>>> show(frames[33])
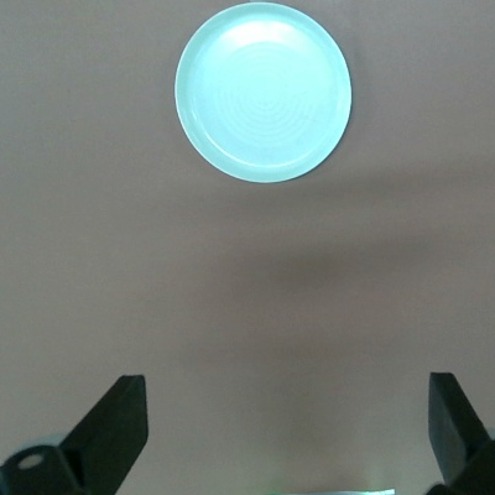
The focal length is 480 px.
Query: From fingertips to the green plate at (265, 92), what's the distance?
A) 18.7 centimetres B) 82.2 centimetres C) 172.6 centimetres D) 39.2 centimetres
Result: D
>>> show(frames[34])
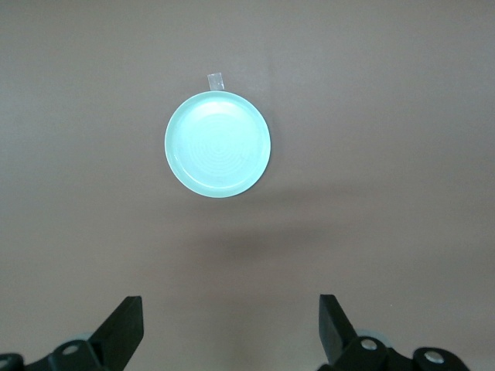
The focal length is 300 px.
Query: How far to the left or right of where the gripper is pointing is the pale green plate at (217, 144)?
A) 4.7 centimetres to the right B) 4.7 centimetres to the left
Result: B
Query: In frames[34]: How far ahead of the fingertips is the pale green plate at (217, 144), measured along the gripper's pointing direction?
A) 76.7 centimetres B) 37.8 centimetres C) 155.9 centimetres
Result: B
